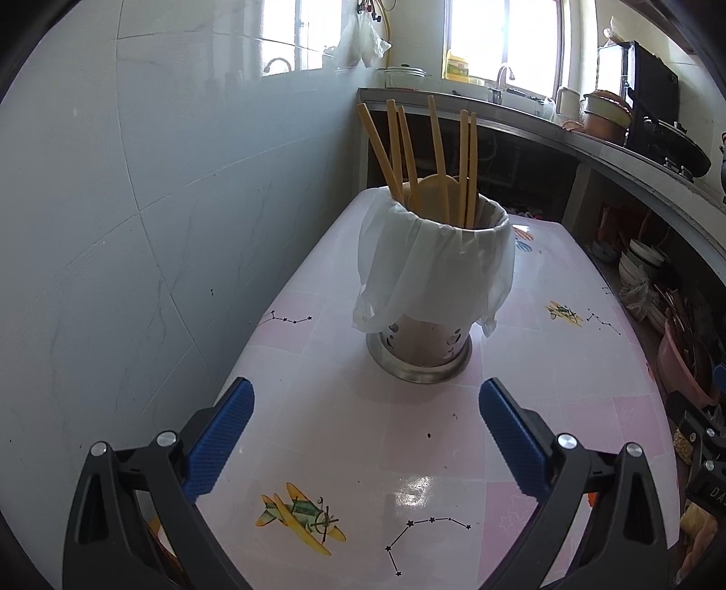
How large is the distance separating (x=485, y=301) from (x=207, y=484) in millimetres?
203

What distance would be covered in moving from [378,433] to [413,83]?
1.587 m

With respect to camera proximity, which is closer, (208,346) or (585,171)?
(208,346)

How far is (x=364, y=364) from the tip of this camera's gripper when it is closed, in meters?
0.160

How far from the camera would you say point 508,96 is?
3.693 feet

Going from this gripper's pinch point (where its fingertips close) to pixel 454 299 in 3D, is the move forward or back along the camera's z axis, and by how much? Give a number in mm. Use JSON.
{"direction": "forward", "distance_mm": 59}

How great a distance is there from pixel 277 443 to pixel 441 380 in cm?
17.2

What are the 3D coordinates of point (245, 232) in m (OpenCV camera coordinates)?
(-0.279, -0.175, 0.605)

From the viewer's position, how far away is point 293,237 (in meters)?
0.839

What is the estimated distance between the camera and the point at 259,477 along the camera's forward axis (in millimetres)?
189

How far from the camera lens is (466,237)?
0.558 feet

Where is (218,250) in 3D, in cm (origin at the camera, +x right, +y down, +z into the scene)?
(-30.9, -11.8, 52.8)

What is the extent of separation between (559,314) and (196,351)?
68.5 cm

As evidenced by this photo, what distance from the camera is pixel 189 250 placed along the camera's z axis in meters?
0.449

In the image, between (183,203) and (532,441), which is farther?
(183,203)

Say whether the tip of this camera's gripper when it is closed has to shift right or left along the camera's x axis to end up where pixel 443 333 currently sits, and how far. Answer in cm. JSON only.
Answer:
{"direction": "right", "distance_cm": 7.1}

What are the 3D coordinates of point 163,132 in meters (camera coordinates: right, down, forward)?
(-0.324, -0.280, 0.297)

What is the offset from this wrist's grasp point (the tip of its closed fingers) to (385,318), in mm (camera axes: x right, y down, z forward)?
(17, -25, 87)

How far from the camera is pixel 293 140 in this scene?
67.8cm

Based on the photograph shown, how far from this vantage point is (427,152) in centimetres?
149.7

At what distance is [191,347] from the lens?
0.502 meters

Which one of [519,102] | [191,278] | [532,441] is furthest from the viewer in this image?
[519,102]

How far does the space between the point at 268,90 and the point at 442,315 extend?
2.185 feet

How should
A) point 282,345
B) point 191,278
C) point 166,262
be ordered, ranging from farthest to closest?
point 191,278
point 166,262
point 282,345

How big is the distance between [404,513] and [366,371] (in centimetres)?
14.8

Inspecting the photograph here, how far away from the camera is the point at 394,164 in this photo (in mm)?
210
